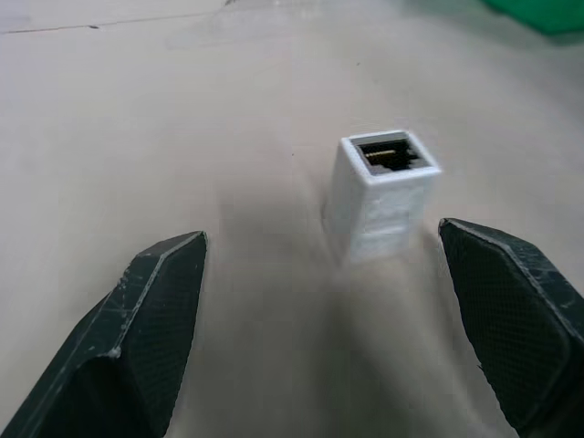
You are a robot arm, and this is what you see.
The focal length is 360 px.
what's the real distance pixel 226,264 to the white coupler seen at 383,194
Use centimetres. 4.8
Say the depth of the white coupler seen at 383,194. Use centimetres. 9.1
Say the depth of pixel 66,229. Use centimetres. 11.1
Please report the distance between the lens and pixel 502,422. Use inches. 3.1
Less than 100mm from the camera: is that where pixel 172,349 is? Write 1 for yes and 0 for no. 1
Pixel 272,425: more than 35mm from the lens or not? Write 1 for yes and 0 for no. 1
